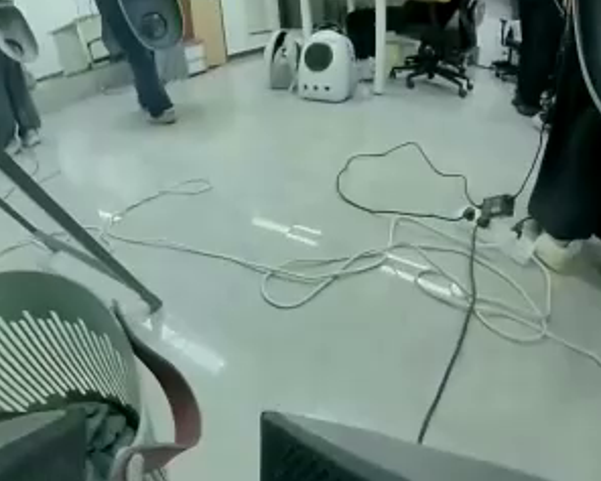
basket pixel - (3, 354)
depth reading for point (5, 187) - 105 cm.
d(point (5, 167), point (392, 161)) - 118 cm.
